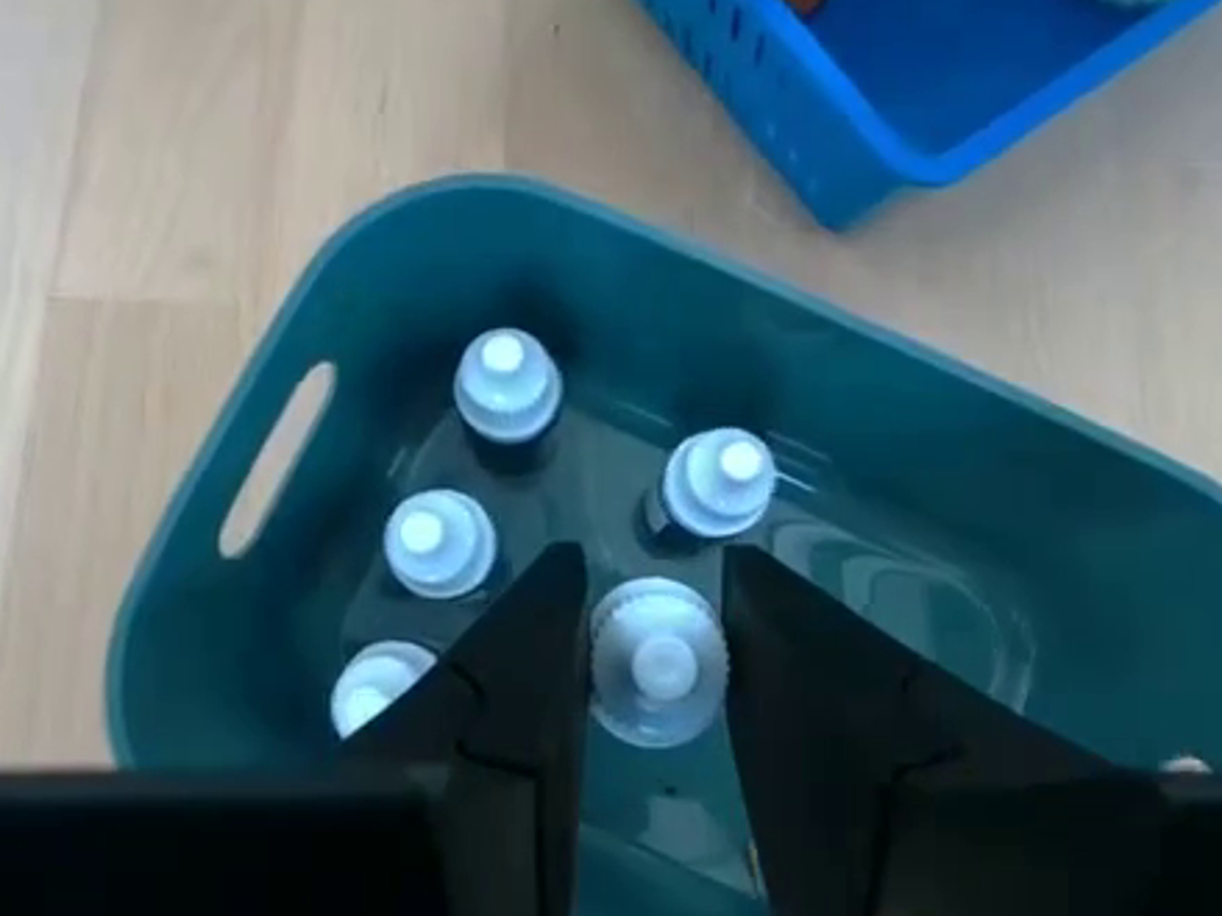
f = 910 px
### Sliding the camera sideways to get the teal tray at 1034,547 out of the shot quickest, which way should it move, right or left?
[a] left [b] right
a

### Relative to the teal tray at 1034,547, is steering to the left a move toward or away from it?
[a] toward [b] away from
b

